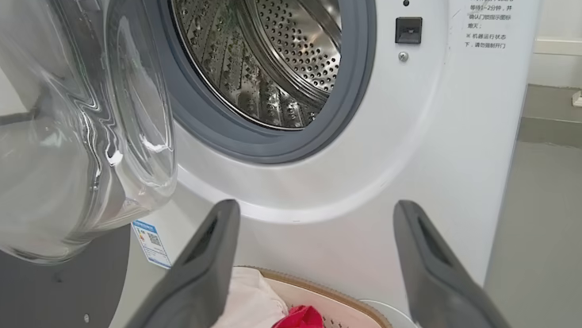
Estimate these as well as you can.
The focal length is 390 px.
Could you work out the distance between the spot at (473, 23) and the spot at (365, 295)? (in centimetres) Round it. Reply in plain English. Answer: Best guess: 36 cm.
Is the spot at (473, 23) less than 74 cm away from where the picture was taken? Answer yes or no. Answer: yes
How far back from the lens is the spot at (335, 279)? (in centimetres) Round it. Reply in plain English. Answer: Close to 53 cm.
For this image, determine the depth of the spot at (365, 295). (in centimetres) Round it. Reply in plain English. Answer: Somewhere near 51 cm.
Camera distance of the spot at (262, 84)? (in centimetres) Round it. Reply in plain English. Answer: Maybe 84 cm.
